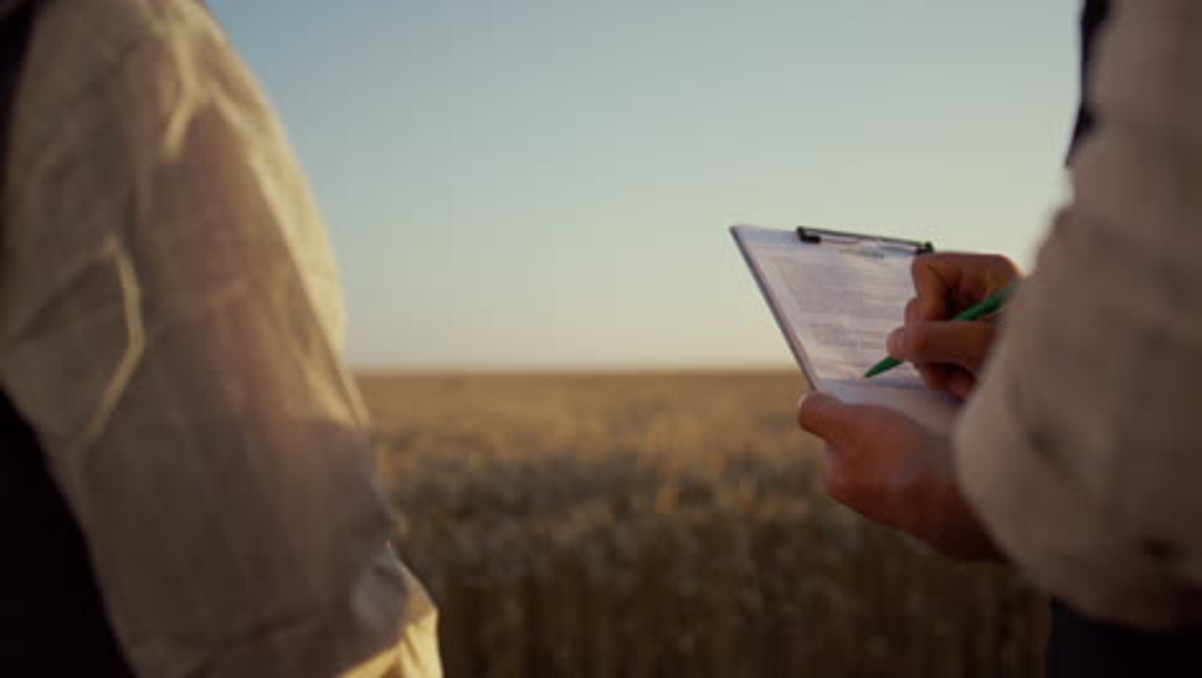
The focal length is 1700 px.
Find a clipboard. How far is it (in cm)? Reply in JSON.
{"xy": [843, 312], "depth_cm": 133.9}
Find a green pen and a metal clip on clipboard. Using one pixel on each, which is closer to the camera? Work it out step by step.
Green pen: at (959, 317), depth ≈ 125.1 cm
Metal clip on clipboard: at (861, 240), depth ≈ 147.4 cm
Comparison: 125.1 < 147.4
Closer: green pen
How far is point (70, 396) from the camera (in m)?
0.926
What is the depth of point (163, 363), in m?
0.926
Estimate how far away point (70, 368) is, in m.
0.928
